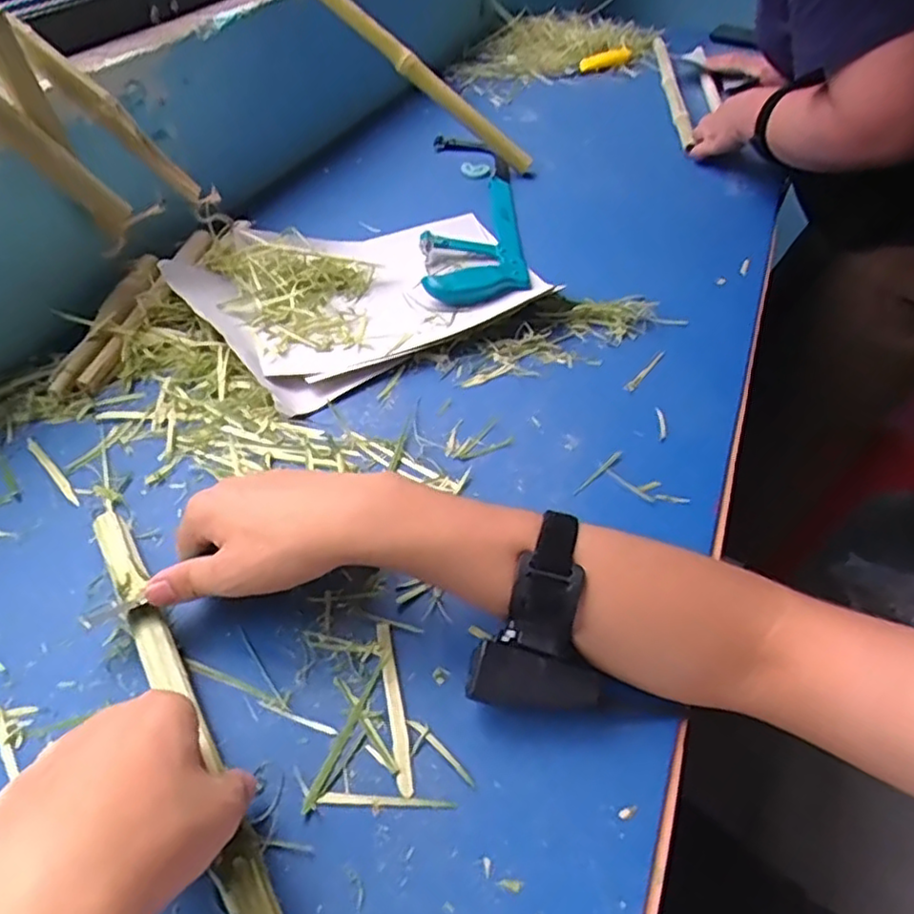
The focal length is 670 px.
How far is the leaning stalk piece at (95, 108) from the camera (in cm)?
57.9
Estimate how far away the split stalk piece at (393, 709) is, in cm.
38.8
